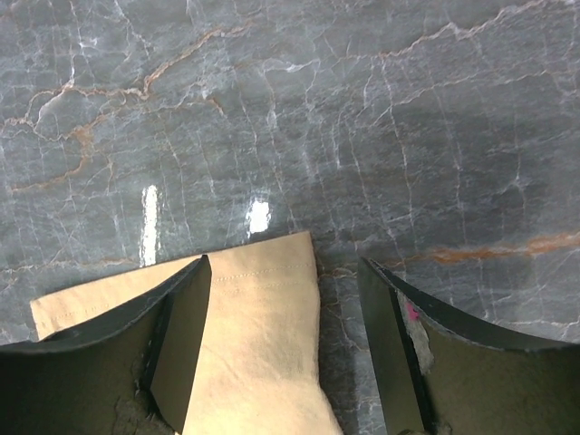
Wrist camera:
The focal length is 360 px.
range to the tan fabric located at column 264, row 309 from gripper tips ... 3.2cm
